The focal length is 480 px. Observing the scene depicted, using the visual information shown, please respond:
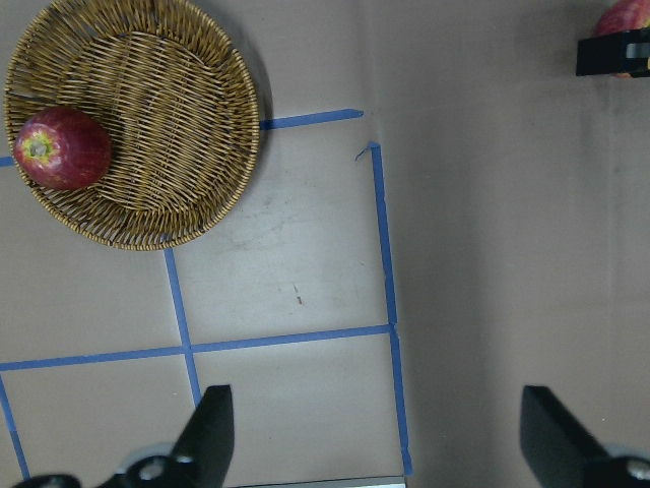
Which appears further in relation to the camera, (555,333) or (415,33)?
(555,333)

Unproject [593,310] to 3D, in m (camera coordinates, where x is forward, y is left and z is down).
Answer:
(0.523, -0.287, 0.074)

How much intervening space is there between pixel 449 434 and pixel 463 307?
160 mm

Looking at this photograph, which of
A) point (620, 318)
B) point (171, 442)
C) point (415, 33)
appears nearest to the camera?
point (415, 33)

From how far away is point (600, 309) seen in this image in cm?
52.3

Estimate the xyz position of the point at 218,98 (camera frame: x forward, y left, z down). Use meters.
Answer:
(0.476, 0.115, -0.146)

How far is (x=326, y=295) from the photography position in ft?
1.730

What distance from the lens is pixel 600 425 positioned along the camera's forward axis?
555 mm

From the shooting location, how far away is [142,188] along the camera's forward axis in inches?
19.51

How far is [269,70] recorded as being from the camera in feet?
1.558

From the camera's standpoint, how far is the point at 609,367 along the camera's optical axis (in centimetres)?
53.9

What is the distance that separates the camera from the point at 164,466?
101mm

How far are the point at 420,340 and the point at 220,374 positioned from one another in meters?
0.234

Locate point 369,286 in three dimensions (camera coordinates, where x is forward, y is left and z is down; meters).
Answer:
(0.523, -0.039, 0.047)

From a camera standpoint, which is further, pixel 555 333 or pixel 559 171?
pixel 555 333

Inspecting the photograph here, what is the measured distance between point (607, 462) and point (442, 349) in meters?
0.447

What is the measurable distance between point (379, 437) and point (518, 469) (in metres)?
0.173

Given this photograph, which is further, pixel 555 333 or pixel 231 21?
pixel 555 333

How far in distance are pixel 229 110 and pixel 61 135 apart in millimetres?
152

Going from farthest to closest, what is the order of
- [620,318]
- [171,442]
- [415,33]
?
[171,442], [620,318], [415,33]

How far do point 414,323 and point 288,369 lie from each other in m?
0.154

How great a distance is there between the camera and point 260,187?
50.2 centimetres

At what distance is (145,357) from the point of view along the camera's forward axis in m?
0.551
